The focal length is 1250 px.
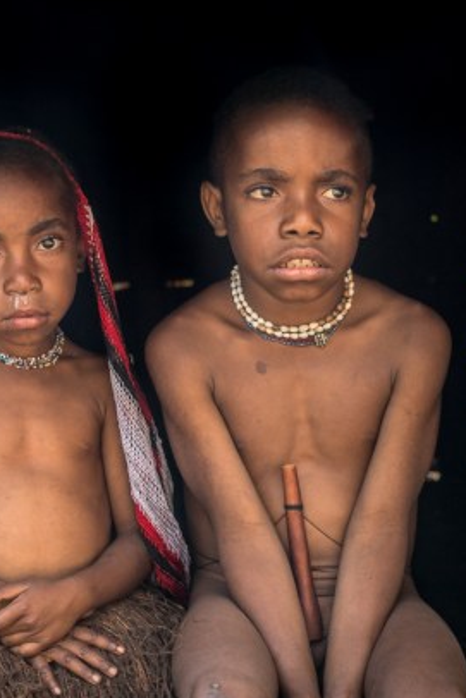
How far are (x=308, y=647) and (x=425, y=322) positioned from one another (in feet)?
2.38

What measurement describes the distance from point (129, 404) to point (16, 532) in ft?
1.24

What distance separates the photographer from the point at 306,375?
8.85ft

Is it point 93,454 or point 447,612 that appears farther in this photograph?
point 447,612

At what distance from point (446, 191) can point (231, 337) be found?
2486 mm

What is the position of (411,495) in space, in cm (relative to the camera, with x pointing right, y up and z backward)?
(37, -31, -263)

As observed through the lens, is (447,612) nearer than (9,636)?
No

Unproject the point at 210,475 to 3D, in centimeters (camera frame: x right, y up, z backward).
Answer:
(-5, -26, -260)

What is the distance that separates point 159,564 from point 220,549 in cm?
20

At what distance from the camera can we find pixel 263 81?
2679mm

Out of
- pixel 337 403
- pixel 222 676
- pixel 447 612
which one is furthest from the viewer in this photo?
pixel 447 612

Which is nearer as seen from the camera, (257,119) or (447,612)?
(257,119)

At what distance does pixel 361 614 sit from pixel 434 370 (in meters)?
0.53

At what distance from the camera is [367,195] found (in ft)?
8.89

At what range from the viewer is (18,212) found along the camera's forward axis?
259 cm

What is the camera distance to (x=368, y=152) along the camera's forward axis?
2721 millimetres

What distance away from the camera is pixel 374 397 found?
8.79 ft

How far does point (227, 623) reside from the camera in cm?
248

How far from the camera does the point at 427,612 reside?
8.53 feet

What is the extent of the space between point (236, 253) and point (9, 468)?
2.20 feet

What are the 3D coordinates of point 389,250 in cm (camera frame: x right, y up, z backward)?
(61, 38, -491)

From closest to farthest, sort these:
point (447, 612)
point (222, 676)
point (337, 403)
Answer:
point (222, 676)
point (337, 403)
point (447, 612)

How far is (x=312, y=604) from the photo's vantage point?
8.67ft
